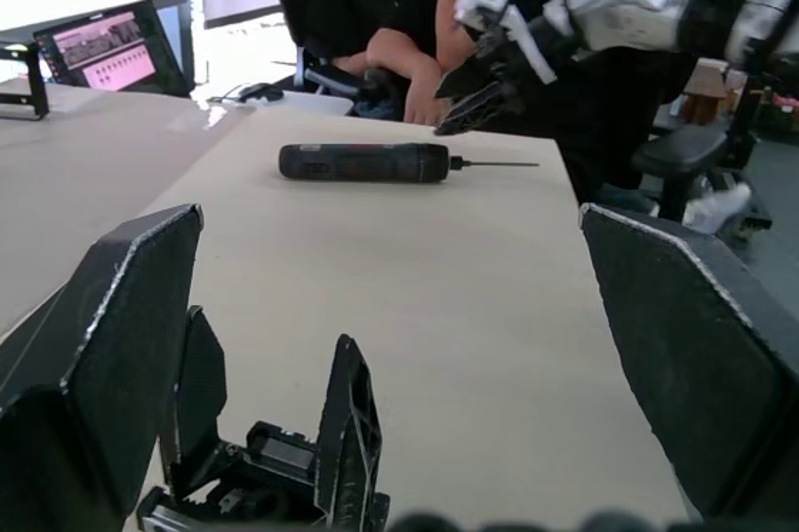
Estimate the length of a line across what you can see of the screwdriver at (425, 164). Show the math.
Physical size: about 28.9 cm
Edges: (280, 164), (538, 164)
Apparent size = 538 - 280 = 258 px
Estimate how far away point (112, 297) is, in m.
0.067
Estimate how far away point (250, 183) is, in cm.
56.4
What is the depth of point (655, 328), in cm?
7.9
